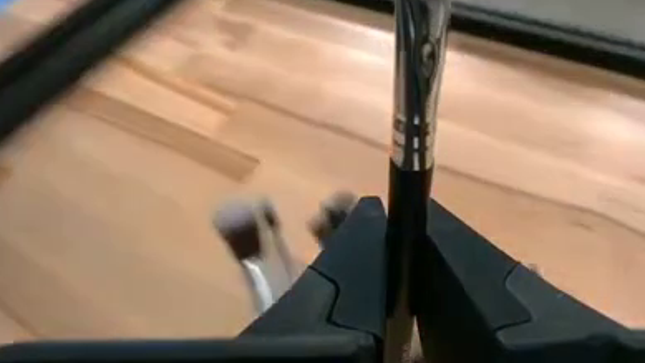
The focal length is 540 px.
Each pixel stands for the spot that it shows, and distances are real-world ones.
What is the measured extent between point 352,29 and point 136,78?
0.192 metres

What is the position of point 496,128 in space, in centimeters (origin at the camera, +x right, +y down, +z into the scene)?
(12.3, -3.7, 37.0)

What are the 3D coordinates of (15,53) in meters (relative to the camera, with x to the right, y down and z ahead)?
(-0.270, -0.113, 0.480)

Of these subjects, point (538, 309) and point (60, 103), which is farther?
point (60, 103)

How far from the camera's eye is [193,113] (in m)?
0.429

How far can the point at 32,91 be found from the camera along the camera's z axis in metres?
0.450

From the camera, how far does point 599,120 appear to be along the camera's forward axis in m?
0.358

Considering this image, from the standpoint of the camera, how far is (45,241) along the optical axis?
37.5cm

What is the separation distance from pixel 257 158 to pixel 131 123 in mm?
118

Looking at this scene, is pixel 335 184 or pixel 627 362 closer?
pixel 627 362

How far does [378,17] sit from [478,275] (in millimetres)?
426

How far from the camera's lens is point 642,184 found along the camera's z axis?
323 mm

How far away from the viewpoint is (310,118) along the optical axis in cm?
40.5

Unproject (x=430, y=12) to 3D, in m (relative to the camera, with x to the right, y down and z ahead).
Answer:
(0.016, -0.024, 0.075)

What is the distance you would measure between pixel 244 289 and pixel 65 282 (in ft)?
0.385

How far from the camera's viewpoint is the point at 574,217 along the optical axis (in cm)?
31.8

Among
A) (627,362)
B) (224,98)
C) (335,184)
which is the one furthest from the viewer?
(224,98)

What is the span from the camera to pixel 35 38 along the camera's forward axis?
490mm

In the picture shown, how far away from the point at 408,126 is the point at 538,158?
0.971 feet

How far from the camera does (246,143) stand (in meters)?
0.400

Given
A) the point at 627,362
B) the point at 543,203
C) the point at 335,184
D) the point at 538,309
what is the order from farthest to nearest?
1. the point at 335,184
2. the point at 543,203
3. the point at 538,309
4. the point at 627,362

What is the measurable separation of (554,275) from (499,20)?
0.217 metres

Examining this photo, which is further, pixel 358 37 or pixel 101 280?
pixel 358 37
